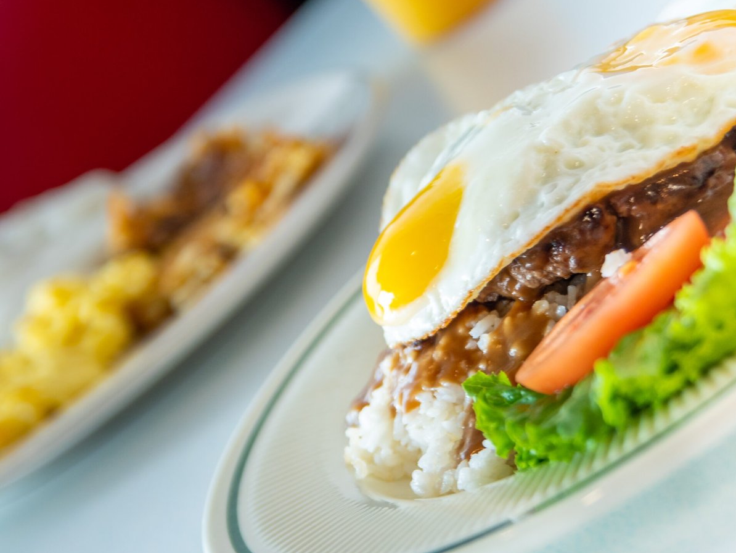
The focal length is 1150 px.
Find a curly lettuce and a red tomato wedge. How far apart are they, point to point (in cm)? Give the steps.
Curly lettuce: at (724, 284), depth ≈ 24.3 cm
Red tomato wedge: at (617, 306), depth ≈ 27.1 cm
Gap in the image plane ≈ 2.0 cm
Depth gap = 27.1 − 24.3 = 2.8 cm
Distance = √(gap in the image plane² + depth gap²) = √(2.0² + 2.8²) = 3.4 cm
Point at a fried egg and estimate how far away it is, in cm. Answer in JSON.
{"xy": [564, 156], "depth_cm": 31.1}
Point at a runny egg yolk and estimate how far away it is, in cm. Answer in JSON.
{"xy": [696, 39], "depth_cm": 31.5}
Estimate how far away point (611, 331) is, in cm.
27.3
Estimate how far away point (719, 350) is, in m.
0.24
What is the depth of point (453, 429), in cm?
32.8
